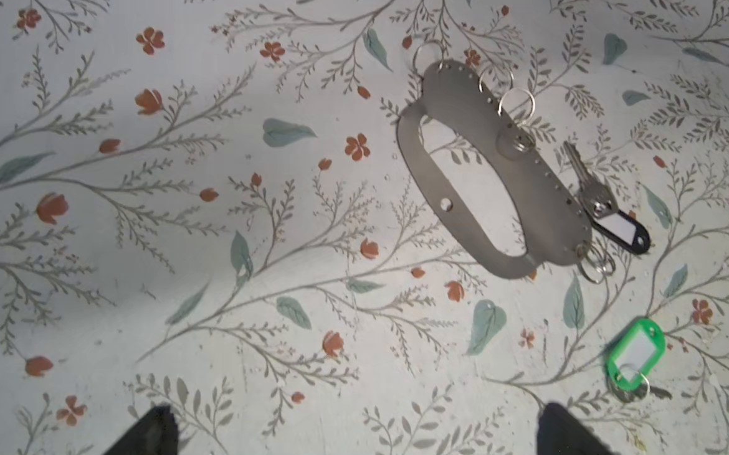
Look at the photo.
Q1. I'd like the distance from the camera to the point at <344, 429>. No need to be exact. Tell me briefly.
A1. In this image, the depth of the point at <344, 429> is roughly 23 centimeters.

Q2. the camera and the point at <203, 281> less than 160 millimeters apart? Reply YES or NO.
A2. NO.

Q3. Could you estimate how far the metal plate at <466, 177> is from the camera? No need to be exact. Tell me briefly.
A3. The estimated depth of the metal plate at <466, 177> from the camera is 27 centimeters.

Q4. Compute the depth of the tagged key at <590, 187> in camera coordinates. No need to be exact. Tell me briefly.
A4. Measured from the camera, the tagged key at <590, 187> is 28 centimeters away.

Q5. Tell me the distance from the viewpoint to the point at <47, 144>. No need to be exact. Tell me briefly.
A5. The point at <47, 144> appears at a camera distance of 23 centimeters.

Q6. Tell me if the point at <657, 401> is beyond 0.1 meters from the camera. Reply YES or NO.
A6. YES.

